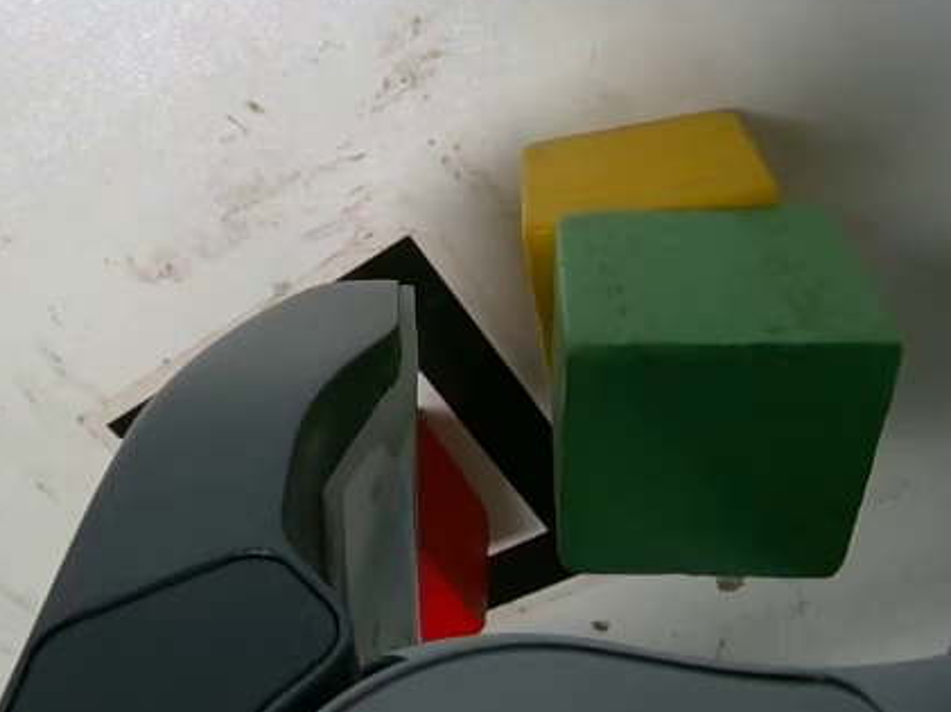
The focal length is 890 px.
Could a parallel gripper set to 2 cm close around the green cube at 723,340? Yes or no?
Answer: No.
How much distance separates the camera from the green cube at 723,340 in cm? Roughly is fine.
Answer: Approx. 11 cm.
